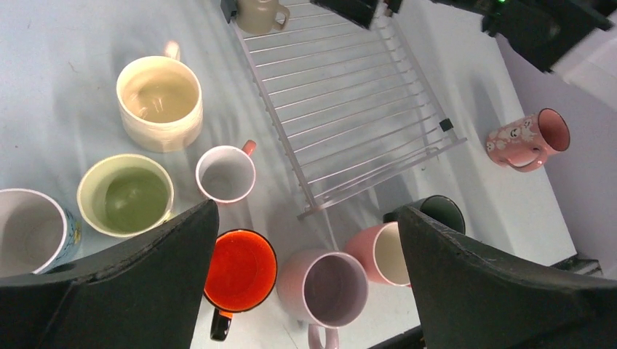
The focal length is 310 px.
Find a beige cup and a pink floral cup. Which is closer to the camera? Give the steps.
Beige cup: at (157, 85), depth ≈ 41.0 cm
Pink floral cup: at (532, 138), depth ≈ 57.5 cm
Comparison: 41.0 < 57.5
Closer to the camera: beige cup
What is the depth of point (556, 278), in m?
0.066
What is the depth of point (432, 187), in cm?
58.9
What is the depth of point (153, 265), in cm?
8.9
